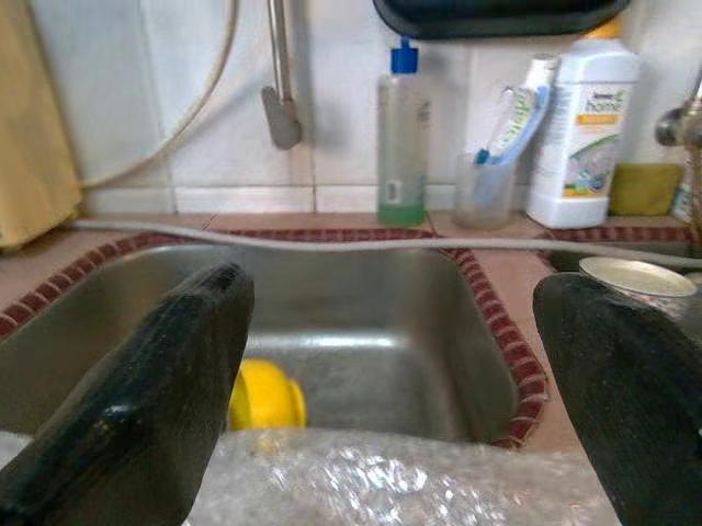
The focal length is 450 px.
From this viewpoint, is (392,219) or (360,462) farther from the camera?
(392,219)

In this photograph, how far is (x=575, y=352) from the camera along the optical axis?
0.084 metres

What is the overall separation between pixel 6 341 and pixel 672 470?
1.415 feet

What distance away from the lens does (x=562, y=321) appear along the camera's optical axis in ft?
0.292

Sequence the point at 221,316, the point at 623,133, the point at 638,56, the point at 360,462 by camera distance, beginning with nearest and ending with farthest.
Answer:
the point at 221,316, the point at 360,462, the point at 638,56, the point at 623,133

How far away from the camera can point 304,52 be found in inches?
20.05

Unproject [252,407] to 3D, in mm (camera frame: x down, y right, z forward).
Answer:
(121, -77, 353)

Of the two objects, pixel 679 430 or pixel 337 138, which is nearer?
pixel 679 430

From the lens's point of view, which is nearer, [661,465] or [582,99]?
[661,465]

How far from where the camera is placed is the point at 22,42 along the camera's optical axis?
45.9 cm

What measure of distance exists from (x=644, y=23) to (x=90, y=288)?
2.124ft

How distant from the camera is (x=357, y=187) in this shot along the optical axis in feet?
1.899

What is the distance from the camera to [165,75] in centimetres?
52.4

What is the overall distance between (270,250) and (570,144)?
353 millimetres

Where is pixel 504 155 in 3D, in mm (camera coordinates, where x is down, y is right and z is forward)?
(-114, 173, 483)

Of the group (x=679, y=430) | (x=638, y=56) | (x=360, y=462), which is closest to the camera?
(x=679, y=430)

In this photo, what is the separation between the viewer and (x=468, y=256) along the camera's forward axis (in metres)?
0.462

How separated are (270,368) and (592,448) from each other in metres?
0.341

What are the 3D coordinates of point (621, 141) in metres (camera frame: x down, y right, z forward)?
(-0.136, 0.320, 0.507)

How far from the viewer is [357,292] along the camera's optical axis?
532mm

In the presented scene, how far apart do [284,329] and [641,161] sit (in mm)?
477

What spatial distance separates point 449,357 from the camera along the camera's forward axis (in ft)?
1.543

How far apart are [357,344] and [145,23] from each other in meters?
0.454
